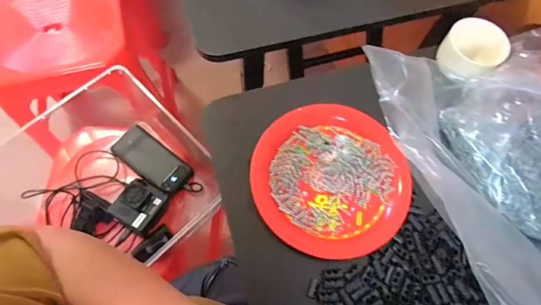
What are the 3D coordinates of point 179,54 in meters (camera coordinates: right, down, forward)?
(-0.350, -0.378, 1.327)

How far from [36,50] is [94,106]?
24.6cm

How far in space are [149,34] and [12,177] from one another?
2.305 feet

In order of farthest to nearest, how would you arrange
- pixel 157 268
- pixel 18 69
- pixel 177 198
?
pixel 18 69 → pixel 177 198 → pixel 157 268

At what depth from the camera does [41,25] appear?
2.620 feet

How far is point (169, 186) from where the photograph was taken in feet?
2.072

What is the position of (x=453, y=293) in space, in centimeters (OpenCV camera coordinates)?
(17.3, 13.3, 32.5)

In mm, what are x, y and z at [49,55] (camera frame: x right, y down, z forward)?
(-511, -225, 795)

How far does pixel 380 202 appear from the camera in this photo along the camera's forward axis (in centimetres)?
37.1

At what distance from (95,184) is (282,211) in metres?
0.451

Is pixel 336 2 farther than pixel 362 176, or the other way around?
pixel 336 2

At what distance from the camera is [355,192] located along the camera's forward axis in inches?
14.64

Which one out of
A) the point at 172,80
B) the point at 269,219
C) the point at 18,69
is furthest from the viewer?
the point at 172,80

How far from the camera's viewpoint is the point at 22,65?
2.490ft

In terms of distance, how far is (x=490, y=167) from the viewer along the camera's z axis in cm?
35.4

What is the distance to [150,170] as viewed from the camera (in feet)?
2.180

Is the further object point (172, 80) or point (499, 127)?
point (172, 80)

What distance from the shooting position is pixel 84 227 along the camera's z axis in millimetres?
596

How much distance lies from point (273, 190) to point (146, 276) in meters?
0.152

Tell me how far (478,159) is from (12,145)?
2.915 feet

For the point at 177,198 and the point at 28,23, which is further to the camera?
the point at 28,23

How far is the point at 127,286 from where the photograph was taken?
25.2 centimetres

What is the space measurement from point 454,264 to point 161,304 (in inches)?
10.80
